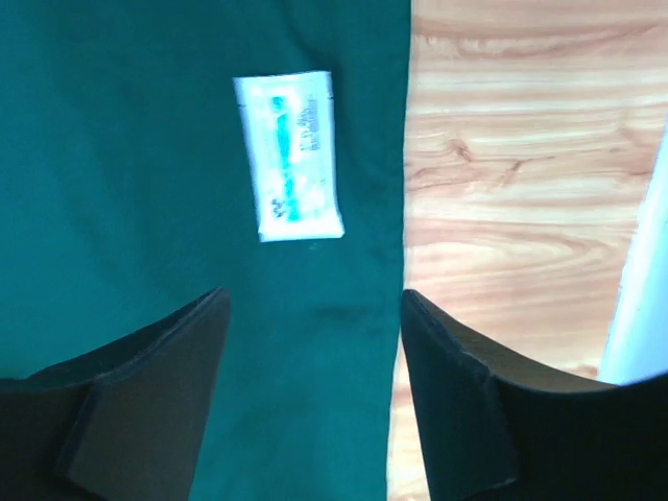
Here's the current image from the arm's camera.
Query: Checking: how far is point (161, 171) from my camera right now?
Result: 9.1 inches
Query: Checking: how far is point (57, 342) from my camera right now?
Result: 10.3 inches
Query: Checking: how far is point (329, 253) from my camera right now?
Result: 10.2 inches
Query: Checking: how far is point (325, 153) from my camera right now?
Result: 9.2 inches
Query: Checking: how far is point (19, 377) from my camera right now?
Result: 10.5 inches
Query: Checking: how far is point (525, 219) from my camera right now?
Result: 10.7 inches
